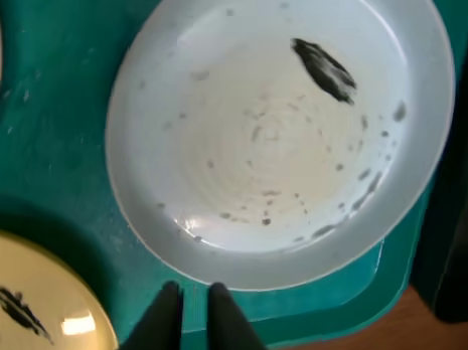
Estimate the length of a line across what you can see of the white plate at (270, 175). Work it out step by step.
True size ≈ 19.1 cm
Edges: (107, 144), (442, 144)
Size in pixels = 442 - 107 = 335 px
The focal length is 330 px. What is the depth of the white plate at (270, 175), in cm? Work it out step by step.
Distance from the camera = focal length × true size / size in pixels = 330 × 19.1 / 335 = 18.8 cm
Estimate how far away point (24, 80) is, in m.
0.158
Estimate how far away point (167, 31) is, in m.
0.149
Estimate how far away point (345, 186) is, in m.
0.209
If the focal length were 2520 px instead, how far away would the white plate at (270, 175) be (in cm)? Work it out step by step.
Distance from the camera = focal length × true size / size in pixels = 2520 × 19.1 / 335 = 143.7 cm
